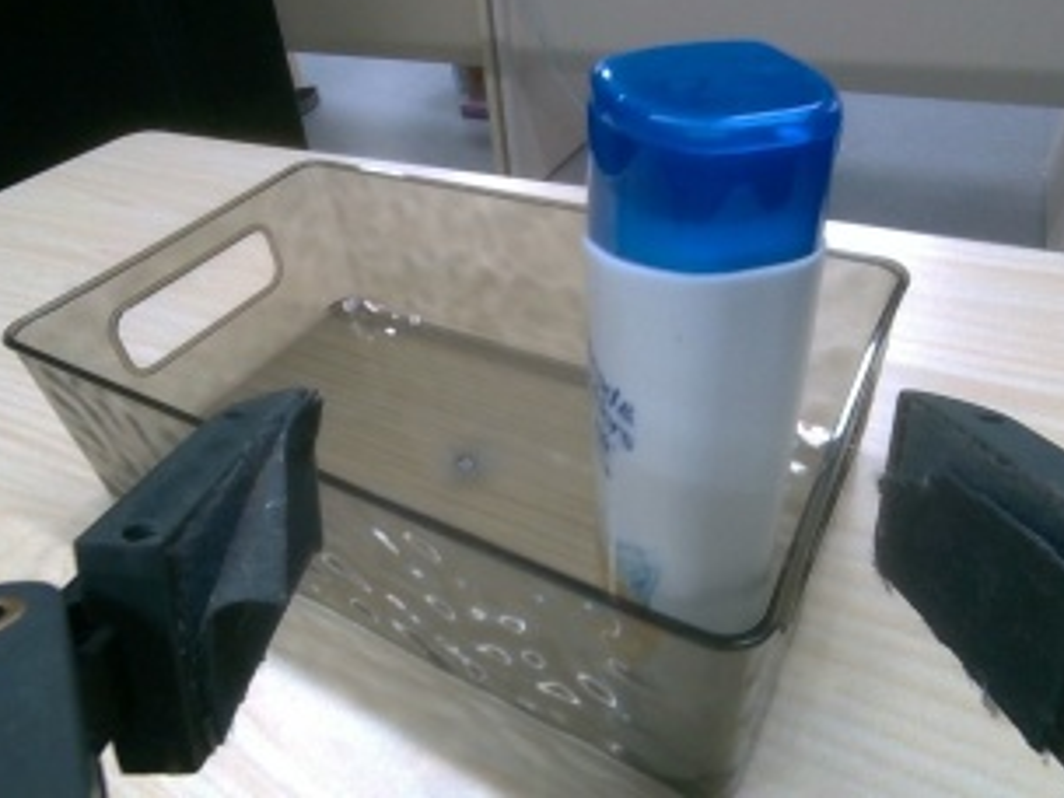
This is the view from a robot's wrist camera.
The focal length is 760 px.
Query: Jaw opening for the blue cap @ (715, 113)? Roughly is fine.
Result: ~0.03 metres
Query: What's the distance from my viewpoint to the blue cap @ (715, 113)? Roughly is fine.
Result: ~0.10 metres
